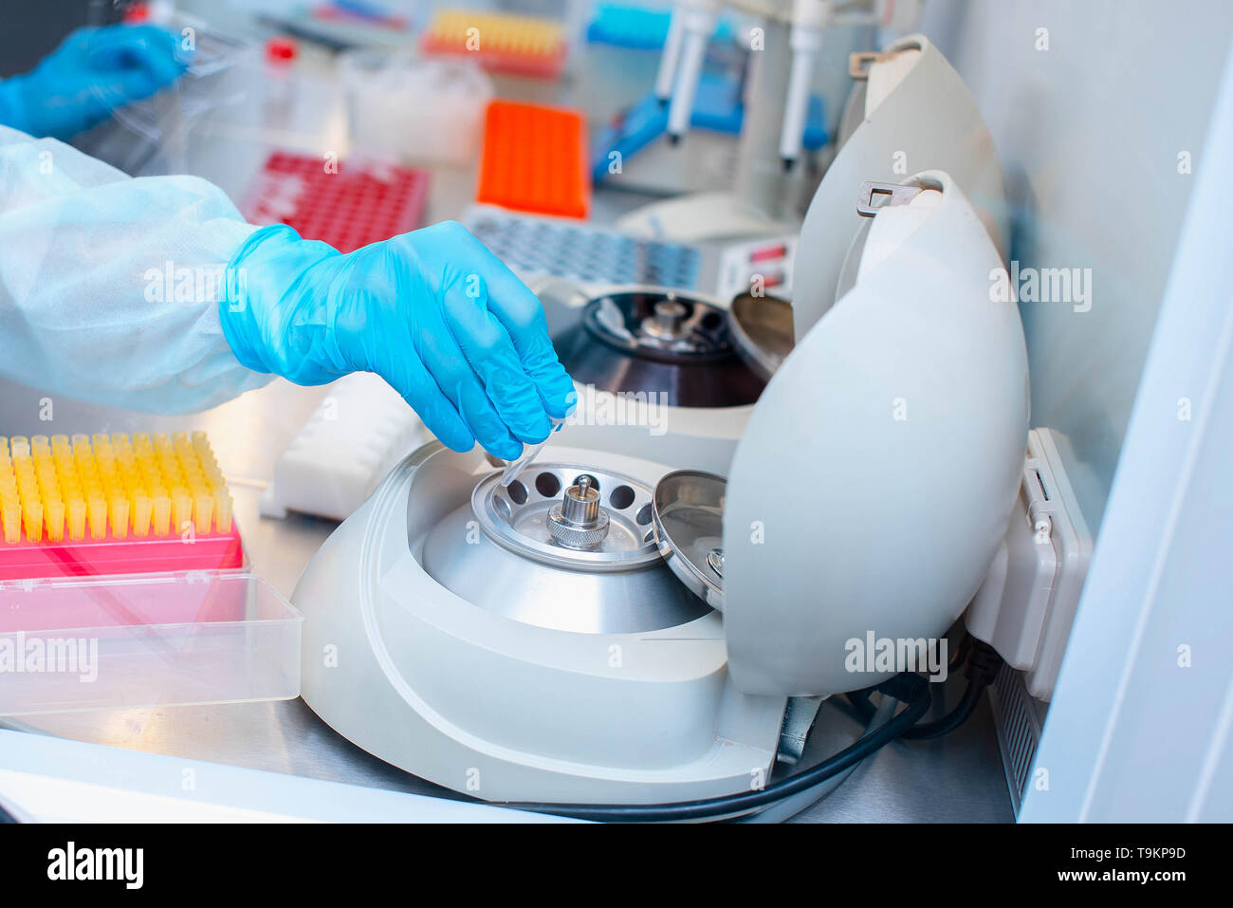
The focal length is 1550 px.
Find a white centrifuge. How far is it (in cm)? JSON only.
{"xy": [689, 557], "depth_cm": 70.7}
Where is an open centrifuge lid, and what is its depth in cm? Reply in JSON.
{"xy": [867, 464], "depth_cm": 59.5}
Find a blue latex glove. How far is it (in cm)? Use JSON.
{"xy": [405, 329], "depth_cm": 72.5}
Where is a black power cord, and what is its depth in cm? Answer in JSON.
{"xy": [775, 791], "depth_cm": 66.7}
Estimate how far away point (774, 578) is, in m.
0.61
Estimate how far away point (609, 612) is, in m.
0.69
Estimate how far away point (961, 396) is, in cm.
60.6
